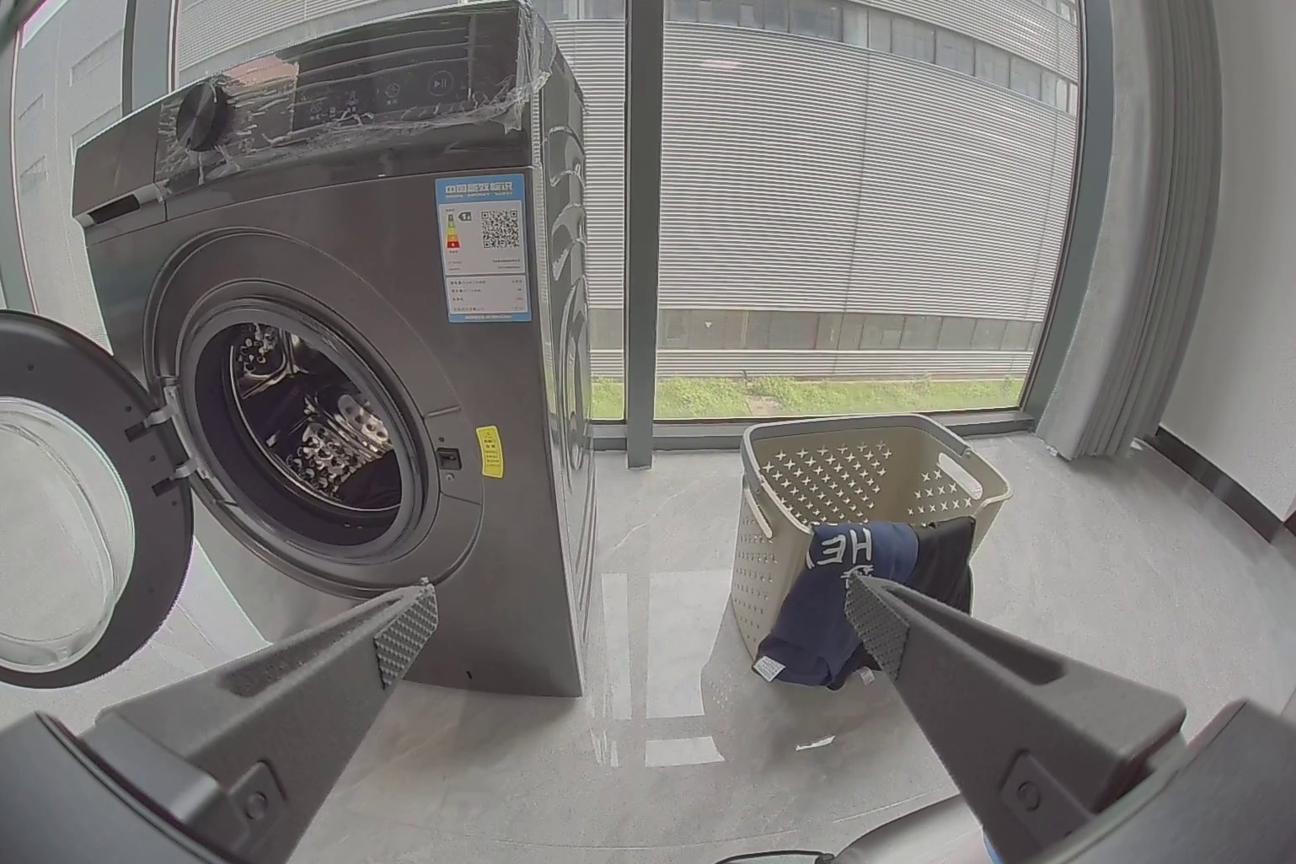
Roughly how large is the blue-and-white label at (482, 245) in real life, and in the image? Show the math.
Physical size ≈ 10.7 cm
Edge pixels: (479, 176), (486, 321)
Size in the image = √((486 - 479)² + (321 - 176)²) = 145 px
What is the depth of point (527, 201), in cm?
29.2
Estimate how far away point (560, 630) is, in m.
0.484
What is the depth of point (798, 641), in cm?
46.3
